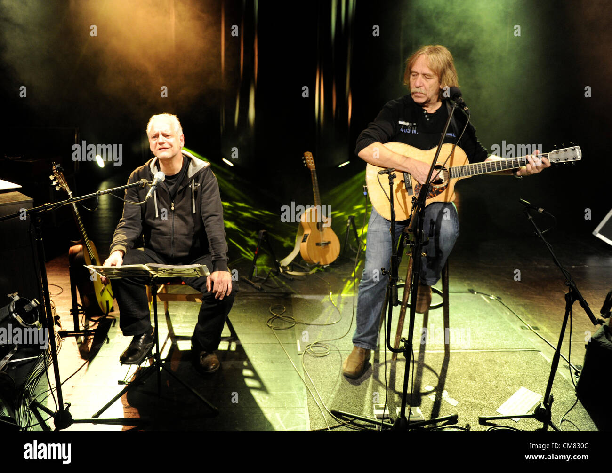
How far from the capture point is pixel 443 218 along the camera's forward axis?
3092mm

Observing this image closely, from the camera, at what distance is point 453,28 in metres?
6.02

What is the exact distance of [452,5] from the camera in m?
5.89

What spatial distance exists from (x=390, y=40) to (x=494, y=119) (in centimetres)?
192

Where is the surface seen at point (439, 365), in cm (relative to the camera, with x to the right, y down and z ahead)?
(91, 88, 323)

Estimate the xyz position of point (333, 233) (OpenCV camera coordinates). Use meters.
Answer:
(0.31, -0.03, 5.37)

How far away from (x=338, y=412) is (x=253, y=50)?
4.33m

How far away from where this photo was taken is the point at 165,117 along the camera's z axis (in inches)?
128

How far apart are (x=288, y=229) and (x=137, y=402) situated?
3695 millimetres

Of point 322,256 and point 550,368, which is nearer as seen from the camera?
point 550,368

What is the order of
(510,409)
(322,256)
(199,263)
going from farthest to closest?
1. (322,256)
2. (199,263)
3. (510,409)

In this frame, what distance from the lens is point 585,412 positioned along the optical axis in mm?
2725

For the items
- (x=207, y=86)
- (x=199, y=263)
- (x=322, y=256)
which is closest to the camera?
(x=199, y=263)

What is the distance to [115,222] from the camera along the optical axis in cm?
663

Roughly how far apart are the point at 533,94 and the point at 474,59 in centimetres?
99

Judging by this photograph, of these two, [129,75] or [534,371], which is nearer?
[534,371]

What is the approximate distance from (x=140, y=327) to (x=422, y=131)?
2.26 metres

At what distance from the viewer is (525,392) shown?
290 centimetres

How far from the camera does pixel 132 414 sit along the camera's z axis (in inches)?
105

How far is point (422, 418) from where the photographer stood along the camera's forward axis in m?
2.65

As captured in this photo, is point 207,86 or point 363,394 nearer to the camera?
point 363,394

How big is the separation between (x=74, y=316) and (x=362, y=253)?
3.40 metres
